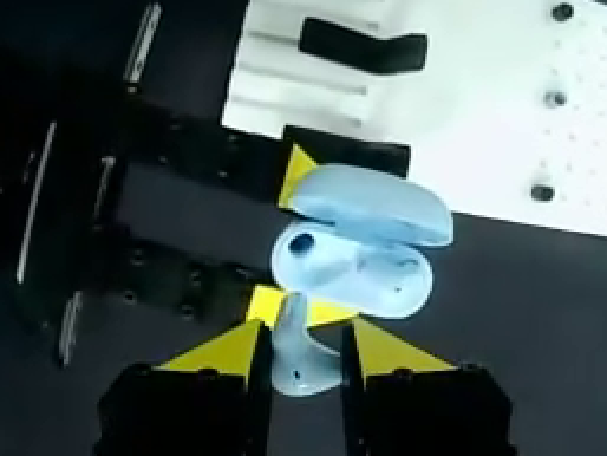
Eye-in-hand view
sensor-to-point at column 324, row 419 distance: 12 inches.
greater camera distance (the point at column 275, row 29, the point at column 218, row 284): The point at column 275, row 29.
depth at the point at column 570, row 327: 12 inches.
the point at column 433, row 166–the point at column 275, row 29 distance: 5 inches.
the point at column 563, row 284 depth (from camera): 12 inches.
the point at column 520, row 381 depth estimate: 12 inches.
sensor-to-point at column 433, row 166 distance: 11 inches.
